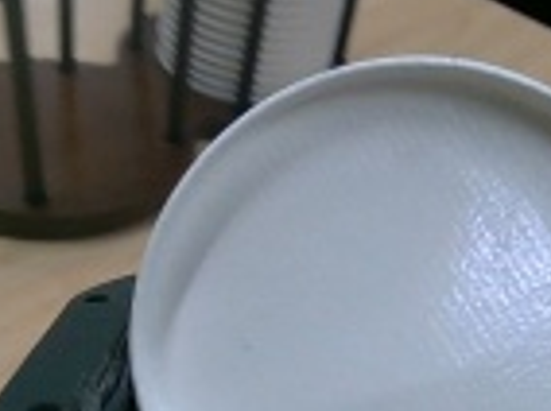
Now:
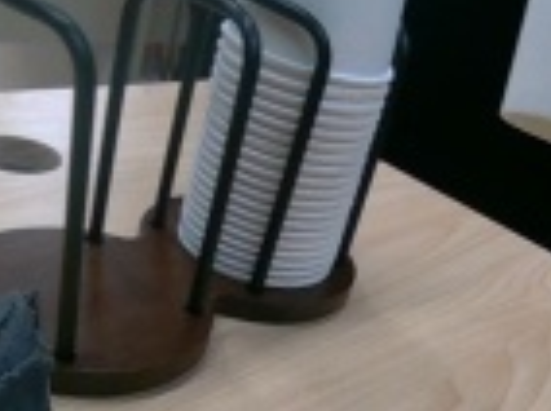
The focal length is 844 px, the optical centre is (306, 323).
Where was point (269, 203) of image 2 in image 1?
[245, 13]
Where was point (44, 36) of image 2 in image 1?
out of view
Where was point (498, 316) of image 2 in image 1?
hidden
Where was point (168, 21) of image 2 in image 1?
out of view
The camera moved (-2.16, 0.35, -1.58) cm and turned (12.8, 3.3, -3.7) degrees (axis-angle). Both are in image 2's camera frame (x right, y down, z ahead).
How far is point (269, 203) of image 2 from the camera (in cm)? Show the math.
In image 1: (245, 13)
Lens distortion: small
With the camera's turn undone = (245, 13) rotated by (-12.8, -3.3, 3.7) degrees = (214, 208)
Disparity in x = 214 - 269 = -55 px
Pixels from centre = 214 - 306 = -92 px
Depth = (focal length × move right - pixels from centre × move ahead) / disparity = (844 × (-2.16) - (-92) × (-1.58)) / (-55) = (-1823.04 - 145.36) / (-55) = -1968.4 / (-55) = 35.8 cm
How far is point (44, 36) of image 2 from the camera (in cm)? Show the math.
In image 1: out of view, so can't triangulate
Estimated depth ≈ 173.8 cm
